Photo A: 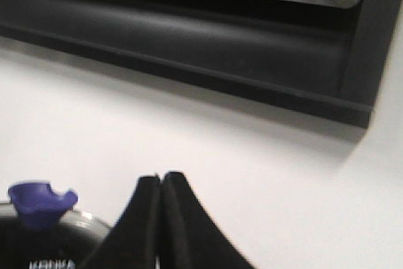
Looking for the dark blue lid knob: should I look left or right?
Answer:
left
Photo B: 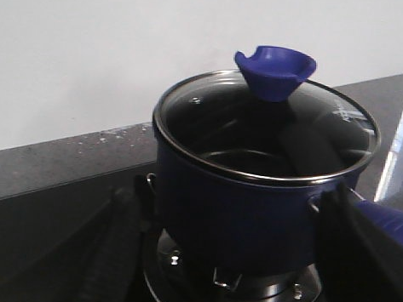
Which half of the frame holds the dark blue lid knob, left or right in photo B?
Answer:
right
